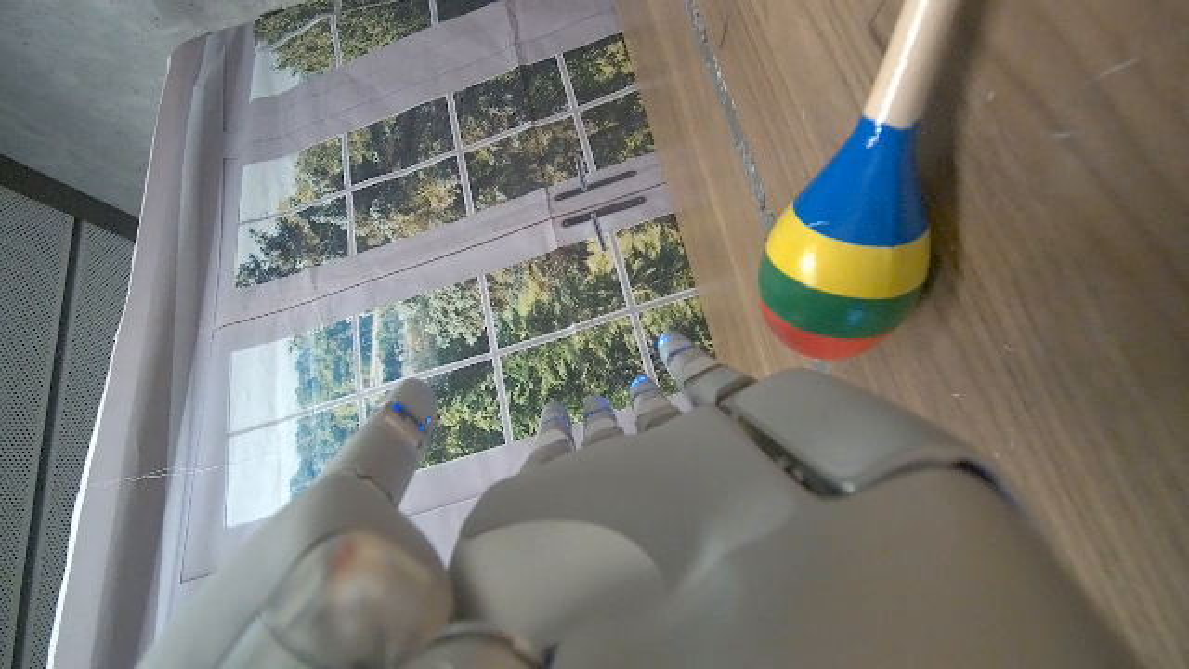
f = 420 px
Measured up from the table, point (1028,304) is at 0.000 m.
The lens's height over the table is 0.123 m.
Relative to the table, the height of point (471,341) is 0.315 m.
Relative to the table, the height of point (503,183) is 0.235 m.
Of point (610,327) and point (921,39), point (610,327) is higher.
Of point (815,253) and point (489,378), point (489,378) is higher.
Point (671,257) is 0.022 m above the table.
